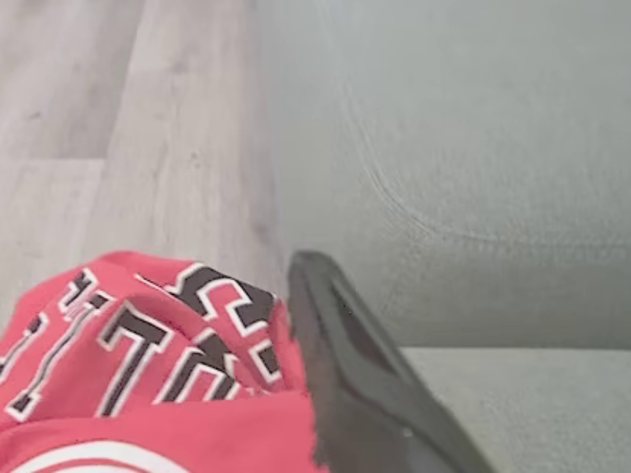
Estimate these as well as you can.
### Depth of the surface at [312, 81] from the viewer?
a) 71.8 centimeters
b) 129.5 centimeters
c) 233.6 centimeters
a

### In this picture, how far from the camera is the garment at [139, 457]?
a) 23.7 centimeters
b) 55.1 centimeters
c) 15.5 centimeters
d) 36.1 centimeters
a

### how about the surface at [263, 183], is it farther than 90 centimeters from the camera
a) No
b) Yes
b

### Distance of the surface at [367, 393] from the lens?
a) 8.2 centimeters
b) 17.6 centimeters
a

